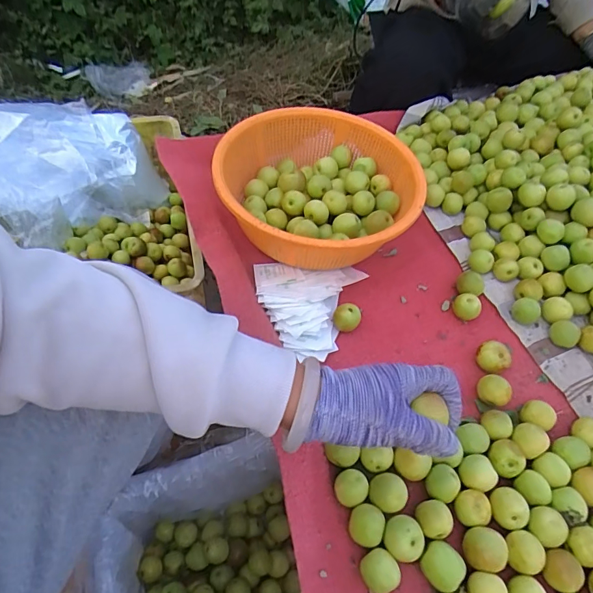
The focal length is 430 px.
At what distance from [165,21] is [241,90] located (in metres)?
0.668

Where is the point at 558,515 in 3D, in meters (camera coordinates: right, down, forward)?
(0.237, 0.198, 0.384)

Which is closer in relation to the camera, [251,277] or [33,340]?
[33,340]

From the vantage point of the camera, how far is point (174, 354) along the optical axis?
0.285 m

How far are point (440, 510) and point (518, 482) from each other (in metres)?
0.091

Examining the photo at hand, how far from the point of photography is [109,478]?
37.9 cm

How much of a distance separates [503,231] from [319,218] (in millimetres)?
277

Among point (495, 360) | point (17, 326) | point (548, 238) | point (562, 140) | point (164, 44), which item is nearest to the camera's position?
point (17, 326)

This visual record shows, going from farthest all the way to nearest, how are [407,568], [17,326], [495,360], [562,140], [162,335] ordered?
[562,140] > [495,360] > [407,568] > [162,335] > [17,326]

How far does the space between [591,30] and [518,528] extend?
1.064 meters

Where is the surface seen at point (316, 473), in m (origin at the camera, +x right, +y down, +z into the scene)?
(0.019, 0.167, 0.401)

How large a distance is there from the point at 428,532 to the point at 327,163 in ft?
1.553

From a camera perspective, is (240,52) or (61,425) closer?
(61,425)

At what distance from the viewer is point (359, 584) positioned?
368 millimetres

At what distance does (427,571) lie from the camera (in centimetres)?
36.5

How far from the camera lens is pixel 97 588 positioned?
1.480 feet

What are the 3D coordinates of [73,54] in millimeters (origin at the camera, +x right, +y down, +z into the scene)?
(-867, -943, 1656)

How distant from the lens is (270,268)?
0.556m

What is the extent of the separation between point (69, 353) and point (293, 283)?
298 mm

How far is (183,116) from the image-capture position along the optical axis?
1398 mm

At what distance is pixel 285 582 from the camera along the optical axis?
587 mm

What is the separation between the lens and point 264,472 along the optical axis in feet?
1.851
